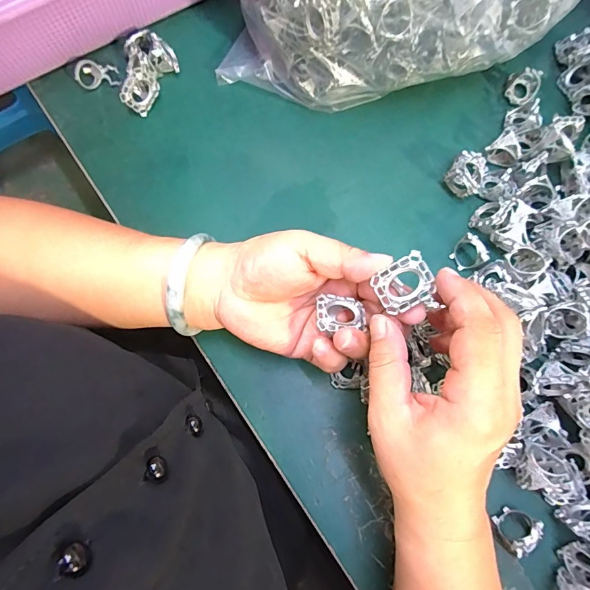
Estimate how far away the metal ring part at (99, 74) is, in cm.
34.8
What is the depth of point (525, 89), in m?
0.330
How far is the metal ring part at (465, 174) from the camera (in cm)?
31.9
